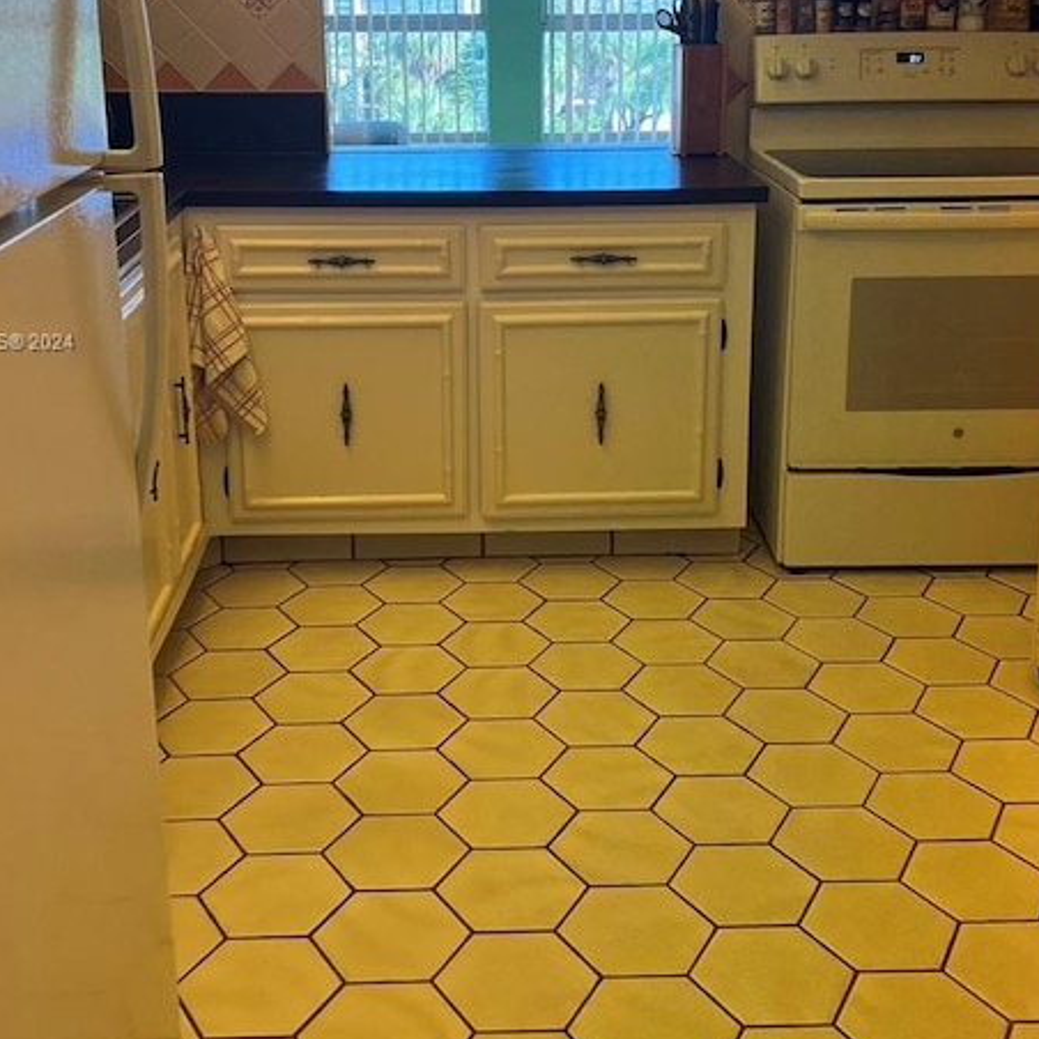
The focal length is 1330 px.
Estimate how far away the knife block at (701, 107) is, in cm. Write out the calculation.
Endpoints: (701, 43), (697, 158)
Physical size ≈ 28.7 cm
Size in pixels = sqrt((701 - 697)^2 + (158 - 43)^2) = 115 px
Distance from the camera = focal length * physical size / size in pixels = 1330 * 28.7 / 115 = 331.9 cm
